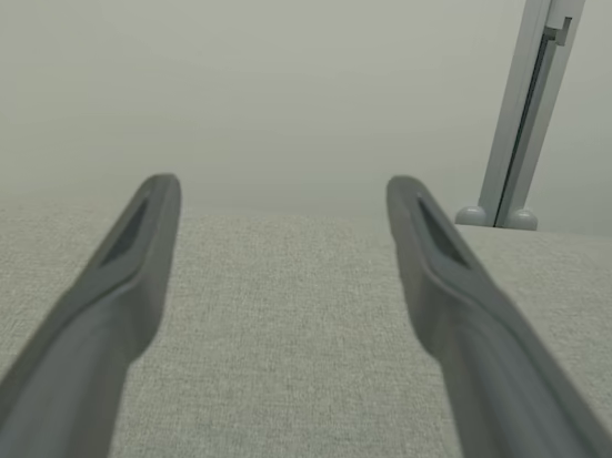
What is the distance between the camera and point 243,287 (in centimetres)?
35.9

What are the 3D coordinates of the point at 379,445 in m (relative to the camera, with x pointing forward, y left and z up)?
(0.261, -0.033, -0.096)

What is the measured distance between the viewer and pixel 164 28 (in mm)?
658

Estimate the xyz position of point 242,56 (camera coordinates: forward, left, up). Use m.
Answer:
(0.673, 0.080, 0.221)

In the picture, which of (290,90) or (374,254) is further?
(290,90)

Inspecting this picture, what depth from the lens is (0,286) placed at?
34.6cm

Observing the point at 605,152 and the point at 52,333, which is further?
the point at 605,152

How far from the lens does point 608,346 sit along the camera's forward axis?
327 mm

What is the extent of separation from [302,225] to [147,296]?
362 millimetres

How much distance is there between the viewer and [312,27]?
652 millimetres

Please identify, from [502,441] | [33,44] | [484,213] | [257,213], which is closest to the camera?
[502,441]

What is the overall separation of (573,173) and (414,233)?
74.9cm

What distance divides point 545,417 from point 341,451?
8.17 inches

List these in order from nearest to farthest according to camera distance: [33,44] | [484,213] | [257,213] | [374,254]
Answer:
[374,254]
[257,213]
[33,44]
[484,213]

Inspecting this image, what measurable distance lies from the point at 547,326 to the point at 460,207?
0.445 meters

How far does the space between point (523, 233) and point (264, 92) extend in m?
0.381

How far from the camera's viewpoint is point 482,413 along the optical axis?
6.8 centimetres

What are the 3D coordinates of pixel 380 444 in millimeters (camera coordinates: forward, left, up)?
(261, -34, -96)

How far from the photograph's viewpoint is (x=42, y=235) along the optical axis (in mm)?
407

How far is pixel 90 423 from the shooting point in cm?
7.0

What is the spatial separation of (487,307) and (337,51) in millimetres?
635

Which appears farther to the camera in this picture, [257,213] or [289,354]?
[257,213]

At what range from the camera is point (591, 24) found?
640 mm
